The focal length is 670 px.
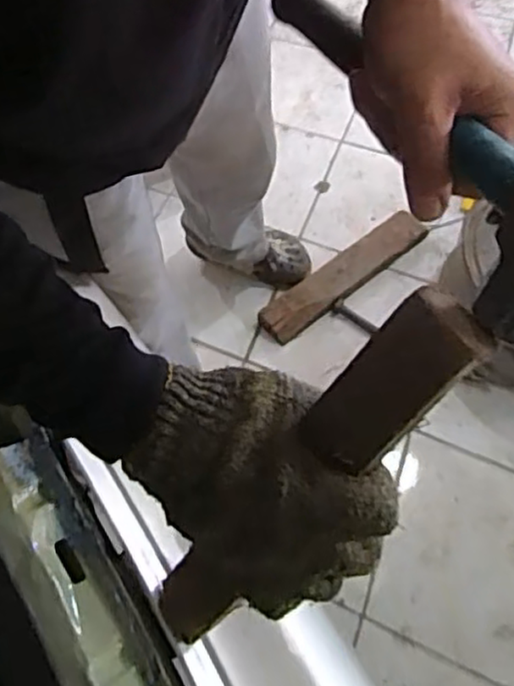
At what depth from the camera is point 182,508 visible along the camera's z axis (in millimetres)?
371

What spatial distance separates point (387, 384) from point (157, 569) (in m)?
0.244

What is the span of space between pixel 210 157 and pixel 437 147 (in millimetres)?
541

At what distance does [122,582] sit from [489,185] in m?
0.343

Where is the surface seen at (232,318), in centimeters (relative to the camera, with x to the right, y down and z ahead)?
(-5.4, -6.2, 138.2)

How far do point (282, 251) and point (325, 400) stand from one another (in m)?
1.052

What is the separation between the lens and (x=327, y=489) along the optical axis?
35.4 centimetres

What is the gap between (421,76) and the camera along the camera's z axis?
1.056 feet

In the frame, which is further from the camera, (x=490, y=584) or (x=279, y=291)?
(x=279, y=291)

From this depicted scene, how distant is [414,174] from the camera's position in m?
0.345

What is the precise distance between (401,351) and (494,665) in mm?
991

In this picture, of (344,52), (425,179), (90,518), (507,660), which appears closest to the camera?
(425,179)

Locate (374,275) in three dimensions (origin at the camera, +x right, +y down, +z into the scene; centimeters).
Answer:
(23.4, -15.2, 141.9)

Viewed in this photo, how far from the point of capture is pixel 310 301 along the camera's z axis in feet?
4.513

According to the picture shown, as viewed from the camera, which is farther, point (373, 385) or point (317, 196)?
point (317, 196)

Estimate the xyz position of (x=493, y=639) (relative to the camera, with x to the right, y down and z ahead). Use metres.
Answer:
(0.338, 0.415, 1.191)

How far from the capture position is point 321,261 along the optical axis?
1.411 metres

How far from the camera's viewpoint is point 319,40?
1.428 ft

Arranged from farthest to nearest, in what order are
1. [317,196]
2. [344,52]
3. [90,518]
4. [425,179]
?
[317,196] → [90,518] → [344,52] → [425,179]

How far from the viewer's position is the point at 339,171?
160.5cm

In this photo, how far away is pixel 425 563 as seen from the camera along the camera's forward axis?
122.0 centimetres

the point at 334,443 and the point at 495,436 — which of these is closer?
the point at 334,443

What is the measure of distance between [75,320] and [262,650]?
0.878 ft
